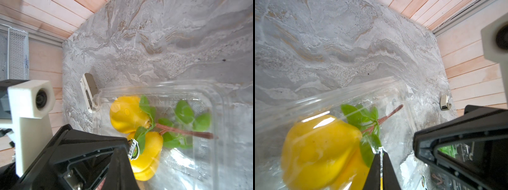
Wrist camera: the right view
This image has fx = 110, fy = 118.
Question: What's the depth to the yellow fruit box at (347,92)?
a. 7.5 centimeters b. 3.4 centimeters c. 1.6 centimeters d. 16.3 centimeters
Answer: d

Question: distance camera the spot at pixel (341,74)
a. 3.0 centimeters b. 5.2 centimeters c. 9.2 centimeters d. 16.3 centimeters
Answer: d

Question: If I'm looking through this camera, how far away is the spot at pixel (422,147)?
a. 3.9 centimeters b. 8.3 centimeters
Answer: b

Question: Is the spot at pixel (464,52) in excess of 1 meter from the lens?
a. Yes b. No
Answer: b

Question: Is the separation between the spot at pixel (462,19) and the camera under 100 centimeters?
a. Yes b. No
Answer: a

